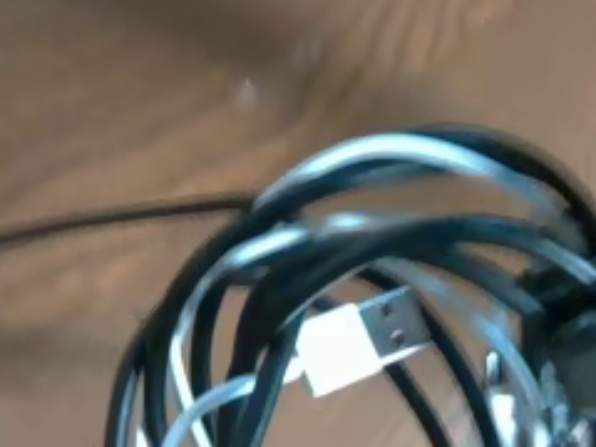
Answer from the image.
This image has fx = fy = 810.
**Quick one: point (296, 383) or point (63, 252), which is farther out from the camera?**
point (296, 383)

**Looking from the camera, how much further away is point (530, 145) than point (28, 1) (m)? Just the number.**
0.249

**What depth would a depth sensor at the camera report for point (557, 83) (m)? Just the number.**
0.700

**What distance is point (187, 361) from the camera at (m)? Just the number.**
0.167

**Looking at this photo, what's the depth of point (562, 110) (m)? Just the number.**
0.684

